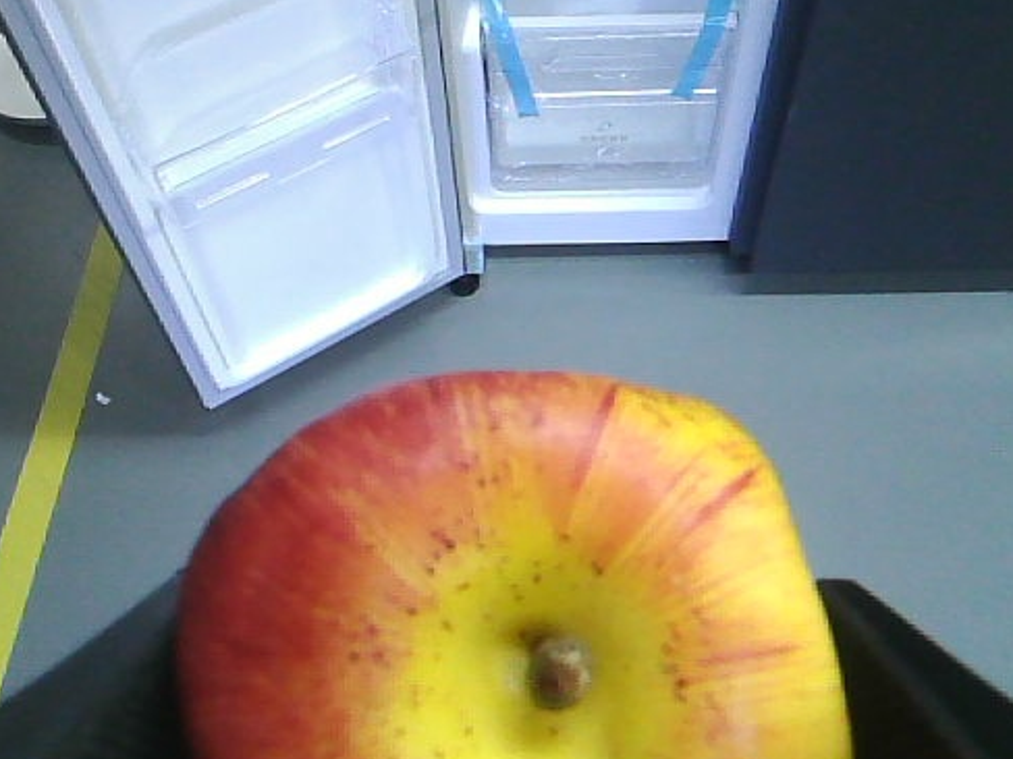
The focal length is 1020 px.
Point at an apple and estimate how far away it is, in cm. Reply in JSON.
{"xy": [509, 668], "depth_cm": 9.9}
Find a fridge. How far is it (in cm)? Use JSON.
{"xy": [306, 119], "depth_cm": 99.8}
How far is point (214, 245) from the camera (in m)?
1.079
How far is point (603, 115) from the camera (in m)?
1.284
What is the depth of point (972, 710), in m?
0.090
